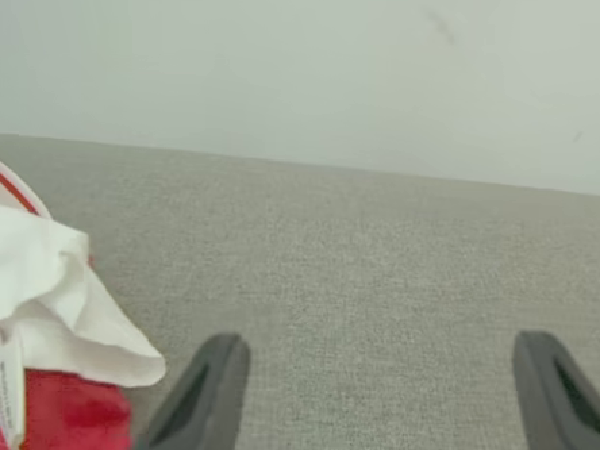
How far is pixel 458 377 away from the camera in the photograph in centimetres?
25.9

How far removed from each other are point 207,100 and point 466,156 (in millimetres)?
258

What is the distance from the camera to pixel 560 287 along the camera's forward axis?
0.325 m

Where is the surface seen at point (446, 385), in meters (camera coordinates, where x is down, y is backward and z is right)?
(0.063, -0.256, 0.057)

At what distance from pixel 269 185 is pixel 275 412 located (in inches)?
7.90

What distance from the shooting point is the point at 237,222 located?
364 millimetres

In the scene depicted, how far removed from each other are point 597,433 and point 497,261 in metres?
0.273

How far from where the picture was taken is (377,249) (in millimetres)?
347

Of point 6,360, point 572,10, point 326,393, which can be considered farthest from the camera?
point 572,10

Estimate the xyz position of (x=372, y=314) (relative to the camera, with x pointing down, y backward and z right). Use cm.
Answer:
(4.0, -29.3, 3.2)

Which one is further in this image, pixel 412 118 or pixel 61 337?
pixel 412 118

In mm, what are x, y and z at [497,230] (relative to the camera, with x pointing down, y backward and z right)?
(3, -379, 115)

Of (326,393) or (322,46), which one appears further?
(322,46)

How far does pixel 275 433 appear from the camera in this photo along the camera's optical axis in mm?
231

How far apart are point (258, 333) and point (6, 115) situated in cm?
47.9

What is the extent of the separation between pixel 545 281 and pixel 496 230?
0.189 ft

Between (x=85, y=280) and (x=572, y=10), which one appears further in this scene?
(x=572, y=10)

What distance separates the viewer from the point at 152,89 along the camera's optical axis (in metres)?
0.637

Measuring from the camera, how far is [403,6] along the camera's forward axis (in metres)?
0.597

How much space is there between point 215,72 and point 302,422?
451 millimetres

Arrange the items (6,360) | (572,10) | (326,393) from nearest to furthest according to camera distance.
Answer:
(6,360) < (326,393) < (572,10)

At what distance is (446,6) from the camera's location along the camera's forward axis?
59.6 centimetres

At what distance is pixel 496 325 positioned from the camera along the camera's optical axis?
11.49 inches
